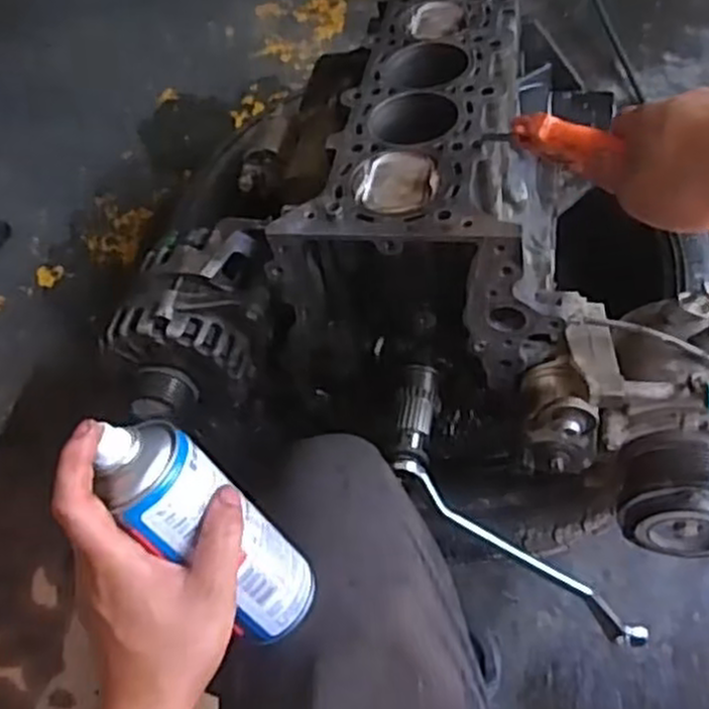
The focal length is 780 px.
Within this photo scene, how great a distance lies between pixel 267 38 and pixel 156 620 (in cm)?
104.6

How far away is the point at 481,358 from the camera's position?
0.652 m

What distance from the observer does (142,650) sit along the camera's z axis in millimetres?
422

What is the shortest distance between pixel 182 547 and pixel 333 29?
40.25 inches

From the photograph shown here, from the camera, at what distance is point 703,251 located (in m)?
0.836

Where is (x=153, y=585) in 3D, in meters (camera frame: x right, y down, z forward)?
(-0.105, 0.122, 0.432)

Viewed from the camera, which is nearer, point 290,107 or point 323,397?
point 323,397

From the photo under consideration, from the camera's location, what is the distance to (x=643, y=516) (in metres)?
0.600

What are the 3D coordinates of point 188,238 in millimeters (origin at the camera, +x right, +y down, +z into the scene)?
(-142, -101, 683)

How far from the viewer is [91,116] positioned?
1.185 m

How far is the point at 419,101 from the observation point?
65.3 cm

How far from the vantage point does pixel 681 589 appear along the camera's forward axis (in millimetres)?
809

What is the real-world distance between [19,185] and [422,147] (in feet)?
2.399

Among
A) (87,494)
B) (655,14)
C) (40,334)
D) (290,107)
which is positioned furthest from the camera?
(655,14)

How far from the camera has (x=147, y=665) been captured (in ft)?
1.381

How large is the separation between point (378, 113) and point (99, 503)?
39.3cm

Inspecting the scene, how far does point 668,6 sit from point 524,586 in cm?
102.9

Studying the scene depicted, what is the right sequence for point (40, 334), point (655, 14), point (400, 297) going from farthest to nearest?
point (655, 14) → point (40, 334) → point (400, 297)

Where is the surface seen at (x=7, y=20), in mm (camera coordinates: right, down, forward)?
(-563, -545, 1294)

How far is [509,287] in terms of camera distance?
578 millimetres

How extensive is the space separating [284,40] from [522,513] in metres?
0.877

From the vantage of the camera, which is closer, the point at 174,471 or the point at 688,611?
the point at 174,471
